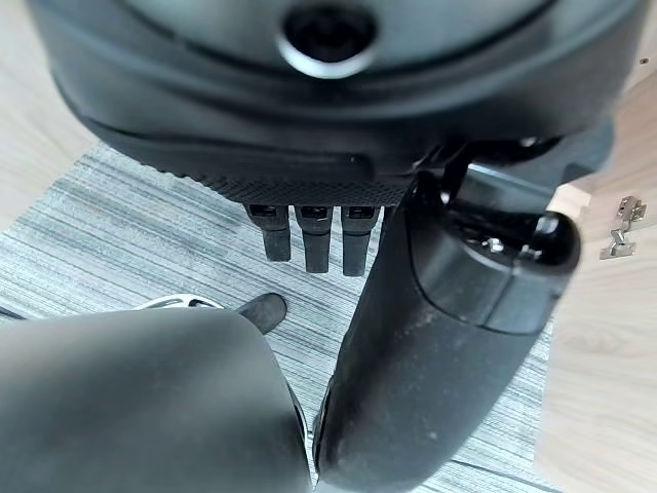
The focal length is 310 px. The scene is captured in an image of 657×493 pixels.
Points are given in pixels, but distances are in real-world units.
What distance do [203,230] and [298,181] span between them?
0.582 m

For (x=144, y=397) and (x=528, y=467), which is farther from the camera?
(x=528, y=467)

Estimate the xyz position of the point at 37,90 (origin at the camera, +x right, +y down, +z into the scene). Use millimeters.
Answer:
(-419, -229, 418)

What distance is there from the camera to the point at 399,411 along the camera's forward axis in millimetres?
86

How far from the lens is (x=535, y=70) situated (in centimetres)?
4.7

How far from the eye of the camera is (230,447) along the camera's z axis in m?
0.092

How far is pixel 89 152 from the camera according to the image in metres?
0.586

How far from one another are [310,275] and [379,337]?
0.536 meters

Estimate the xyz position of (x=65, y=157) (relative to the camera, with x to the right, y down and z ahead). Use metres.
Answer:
(-0.492, -0.178, 0.547)

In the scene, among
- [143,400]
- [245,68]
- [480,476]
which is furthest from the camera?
[480,476]

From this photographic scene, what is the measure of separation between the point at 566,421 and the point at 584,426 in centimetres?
3.9

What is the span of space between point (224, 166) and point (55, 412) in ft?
0.200

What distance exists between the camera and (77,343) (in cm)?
7.9

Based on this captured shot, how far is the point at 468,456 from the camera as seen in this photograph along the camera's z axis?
53.9 cm

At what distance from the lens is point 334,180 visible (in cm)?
7.1

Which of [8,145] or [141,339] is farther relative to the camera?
[8,145]

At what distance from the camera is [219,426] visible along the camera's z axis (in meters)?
0.090

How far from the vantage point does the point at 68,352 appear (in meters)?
0.076

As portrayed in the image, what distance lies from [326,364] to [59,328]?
0.535 metres

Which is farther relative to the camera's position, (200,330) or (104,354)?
(200,330)

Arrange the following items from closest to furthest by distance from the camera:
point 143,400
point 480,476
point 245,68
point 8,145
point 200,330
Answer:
point 245,68, point 143,400, point 200,330, point 8,145, point 480,476

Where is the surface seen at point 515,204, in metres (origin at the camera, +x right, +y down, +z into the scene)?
(0.035, -0.011, 0.063)

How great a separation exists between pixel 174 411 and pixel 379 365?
0.179 ft
